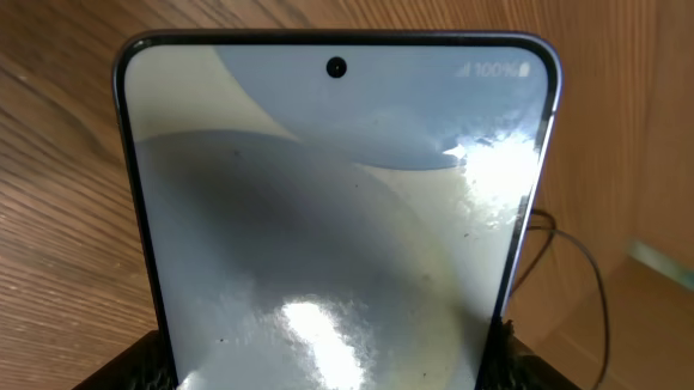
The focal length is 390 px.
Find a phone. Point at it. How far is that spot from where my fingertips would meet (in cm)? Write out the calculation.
Where the fingertips would meet: at (308, 353), depth ≈ 9.5 cm
Phone: at (336, 150), depth ≈ 6.8 cm
Forward = object depth - fingertip depth = 6.8 - 9.5 = -2.7 cm
Right of the fingertips ≈ 0.5 cm
Down from the fingertips ≈ -4.5 cm
Total distance = √(forward² + right² + down²) = √((-2.7)² + 0.5² + (-4.5)²) = 5.3 cm
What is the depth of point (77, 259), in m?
0.202
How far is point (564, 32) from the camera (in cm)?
30.5
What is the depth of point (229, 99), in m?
0.065
